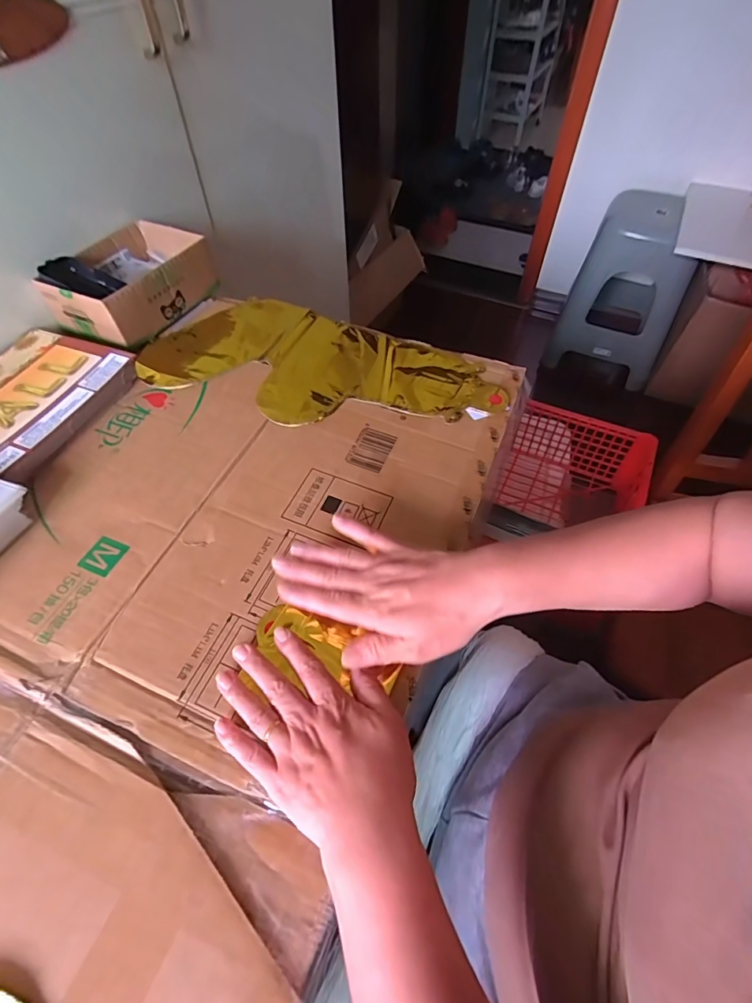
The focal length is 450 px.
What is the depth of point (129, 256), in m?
0.571
